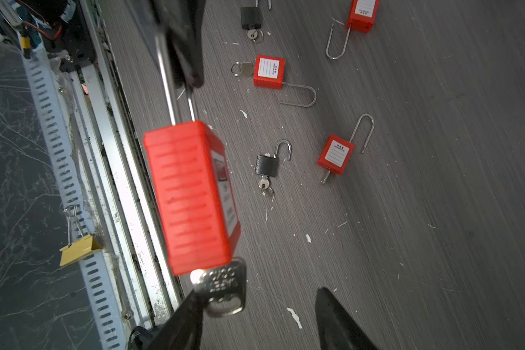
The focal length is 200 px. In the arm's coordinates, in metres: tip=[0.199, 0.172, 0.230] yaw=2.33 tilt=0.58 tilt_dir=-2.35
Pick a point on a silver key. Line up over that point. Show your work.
Silver key: at (224, 287)
Going straight down, the gripper lands at: (262, 232)
Gap right in the image ≈ -0.014 m
Gap up in the image ≈ 0.009 m, ignoring height (the point only appears below the landing spot because of the viewpoint)
Image right, in the arm's axes = (cos(yaw), sin(yaw)) = (cos(2.33), sin(2.33)) = (-0.688, 0.725)
Image up, in the arm's axes = (-sin(yaw), cos(yaw)) = (-0.725, -0.688)
Move = gap right * image right + gap up * image up = -0.014 * (-0.688, 0.725) + 0.009 * (-0.725, -0.688) = (0.003, -0.016) m
Goal = tip + move = (0.199, 0.172) + (0.003, -0.016) = (0.202, 0.156) m
Length of the move = sqrt(0.003^2 + (-0.016)^2) = 0.016 m
Lined up already (within 0.02 m)? 0.016 < 0.02, so yes
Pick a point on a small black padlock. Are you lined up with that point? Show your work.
Small black padlock: at (267, 165)
Going straight down, the gripper lands at: (262, 232)
Gap right in the image ≈ 0.006 m
Gap up in the image ≈ 0.096 m
Image right, in the arm's axes = (cos(yaw), sin(yaw)) = (cos(2.33), sin(2.33)) = (-0.688, 0.725)
Image up, in the arm's axes = (-sin(yaw), cos(yaw)) = (-0.725, -0.688)
Move = gap right * image right + gap up * image up = 0.006 * (-0.688, 0.725) + 0.096 * (-0.725, -0.688) = (-0.074, -0.062) m
Goal = tip + move = (0.199, 0.172) + (-0.074, -0.062) = (0.125, 0.110) m
Length of the move = sqrt((-0.074)^2 + (-0.062)^2) = 0.097 m
Lined up (within 0.02 m)? 0.097 >= 0.02, so no
